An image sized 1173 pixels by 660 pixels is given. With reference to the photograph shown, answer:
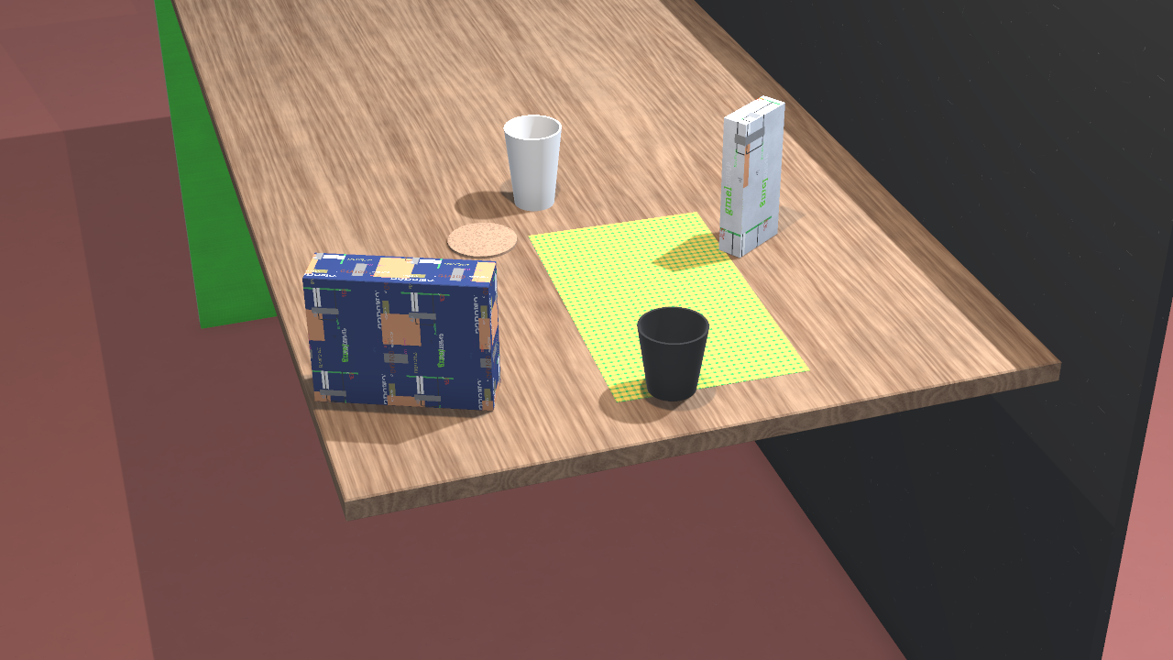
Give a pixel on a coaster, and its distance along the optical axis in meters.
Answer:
[482,240], 2.379 meters

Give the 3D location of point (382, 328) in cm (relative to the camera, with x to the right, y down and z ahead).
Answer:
(-22.9, -0.2, 200.0)

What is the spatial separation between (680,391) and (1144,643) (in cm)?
137.7

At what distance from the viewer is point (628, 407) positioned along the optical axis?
6.723 ft

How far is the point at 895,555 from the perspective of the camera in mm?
2974

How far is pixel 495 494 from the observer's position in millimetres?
3401

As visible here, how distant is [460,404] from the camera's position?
204.4 cm

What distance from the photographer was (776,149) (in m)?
2.32

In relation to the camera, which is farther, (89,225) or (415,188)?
(89,225)

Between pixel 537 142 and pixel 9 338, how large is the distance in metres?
1.94

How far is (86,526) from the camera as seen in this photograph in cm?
332.4

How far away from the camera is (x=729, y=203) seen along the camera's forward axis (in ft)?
7.59

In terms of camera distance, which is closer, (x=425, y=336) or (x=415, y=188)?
(x=425, y=336)

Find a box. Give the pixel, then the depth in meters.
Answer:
(750, 175), 2.291 meters

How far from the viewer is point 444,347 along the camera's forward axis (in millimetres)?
2004

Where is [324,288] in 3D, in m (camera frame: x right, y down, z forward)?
(-0.291, -0.046, 1.979)

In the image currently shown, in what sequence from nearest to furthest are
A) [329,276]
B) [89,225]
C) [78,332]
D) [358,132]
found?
[329,276] < [358,132] < [78,332] < [89,225]

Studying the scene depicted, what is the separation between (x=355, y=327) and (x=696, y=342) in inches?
15.17

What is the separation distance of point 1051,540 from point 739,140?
72.4 centimetres
